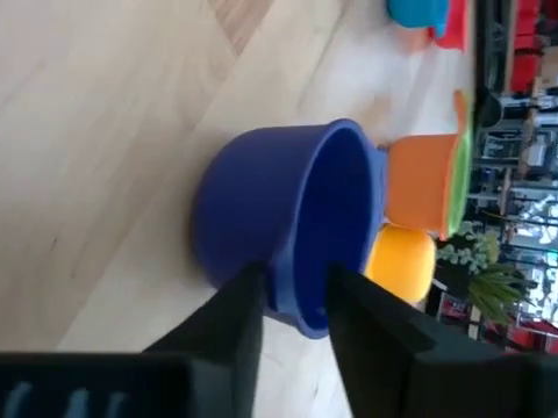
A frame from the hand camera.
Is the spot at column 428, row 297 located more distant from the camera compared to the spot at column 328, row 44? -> Yes.
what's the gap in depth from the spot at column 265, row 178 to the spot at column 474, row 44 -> 0.603 m.
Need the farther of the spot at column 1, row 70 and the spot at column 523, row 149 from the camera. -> The spot at column 523, row 149.
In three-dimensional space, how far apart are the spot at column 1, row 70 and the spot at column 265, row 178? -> 0.072 m.
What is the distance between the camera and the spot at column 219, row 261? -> 0.124 m.
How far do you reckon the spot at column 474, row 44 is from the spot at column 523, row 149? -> 3.110 m.
